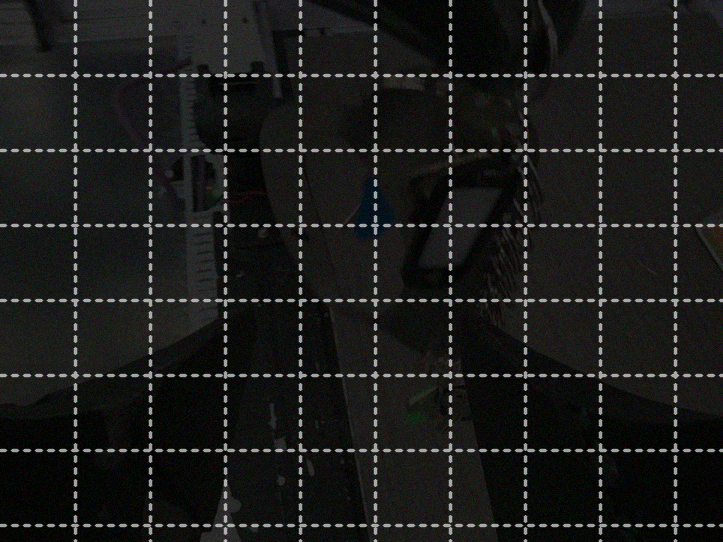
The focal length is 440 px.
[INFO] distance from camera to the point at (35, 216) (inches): 18.7
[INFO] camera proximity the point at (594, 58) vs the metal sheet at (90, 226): metal sheet at (90, 226)
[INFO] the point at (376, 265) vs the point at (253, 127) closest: point at (253, 127)
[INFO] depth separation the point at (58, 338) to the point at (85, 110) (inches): 4.6
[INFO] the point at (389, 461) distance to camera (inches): 15.8
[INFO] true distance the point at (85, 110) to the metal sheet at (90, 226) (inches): 6.7
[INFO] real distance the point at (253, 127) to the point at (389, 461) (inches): 12.8
